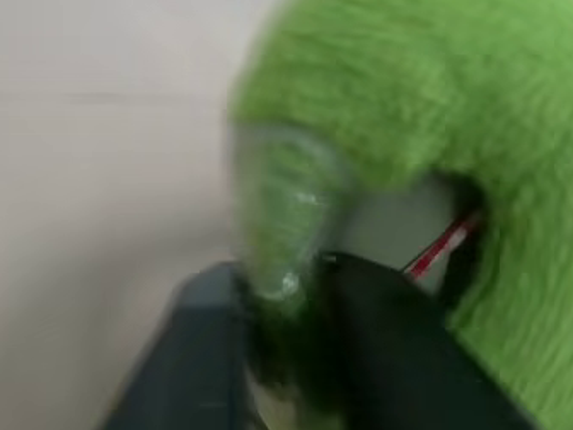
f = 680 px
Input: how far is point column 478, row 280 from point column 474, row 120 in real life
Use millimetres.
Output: 21 mm
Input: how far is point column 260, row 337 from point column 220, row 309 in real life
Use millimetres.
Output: 12 mm
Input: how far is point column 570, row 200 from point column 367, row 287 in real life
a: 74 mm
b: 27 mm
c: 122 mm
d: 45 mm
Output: b: 27 mm
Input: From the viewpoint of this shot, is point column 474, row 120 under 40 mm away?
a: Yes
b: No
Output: b: No
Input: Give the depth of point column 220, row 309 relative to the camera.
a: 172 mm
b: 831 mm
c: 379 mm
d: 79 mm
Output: d: 79 mm
